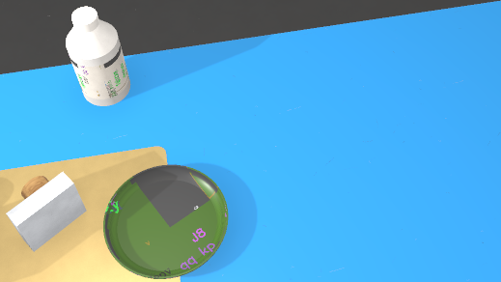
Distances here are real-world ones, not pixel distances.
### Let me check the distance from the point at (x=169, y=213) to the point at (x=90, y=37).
227 millimeters.

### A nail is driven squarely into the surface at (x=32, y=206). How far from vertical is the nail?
1°.

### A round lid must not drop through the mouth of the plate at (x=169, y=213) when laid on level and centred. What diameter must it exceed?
138 millimeters.

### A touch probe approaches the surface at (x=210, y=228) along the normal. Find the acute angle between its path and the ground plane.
89°.

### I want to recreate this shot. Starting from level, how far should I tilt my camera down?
57°.

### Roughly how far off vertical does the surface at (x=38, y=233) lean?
0°.

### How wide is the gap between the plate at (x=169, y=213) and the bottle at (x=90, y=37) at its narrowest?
121 millimeters.

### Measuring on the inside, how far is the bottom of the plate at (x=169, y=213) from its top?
13 millimeters.

